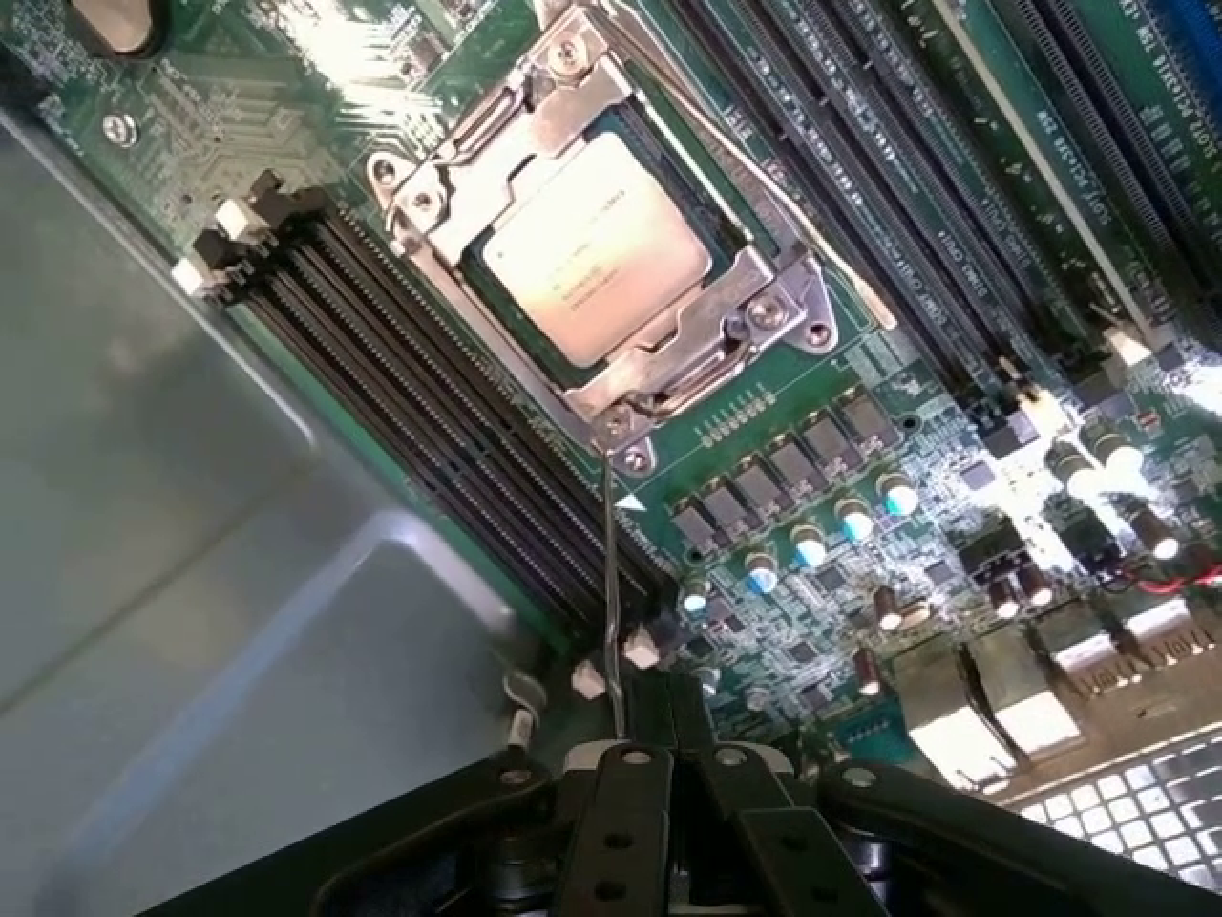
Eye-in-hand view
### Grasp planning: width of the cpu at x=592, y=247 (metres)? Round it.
The cpu at x=592, y=247: about 0.04 metres.

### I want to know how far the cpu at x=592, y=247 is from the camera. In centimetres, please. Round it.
Around 17 centimetres.

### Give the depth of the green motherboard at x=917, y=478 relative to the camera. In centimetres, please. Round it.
I'd estimate 19 centimetres.

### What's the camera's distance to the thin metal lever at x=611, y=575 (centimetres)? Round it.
Depth: 21 centimetres.

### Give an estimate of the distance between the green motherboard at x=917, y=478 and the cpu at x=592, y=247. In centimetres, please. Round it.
Around 10 centimetres, point to point.

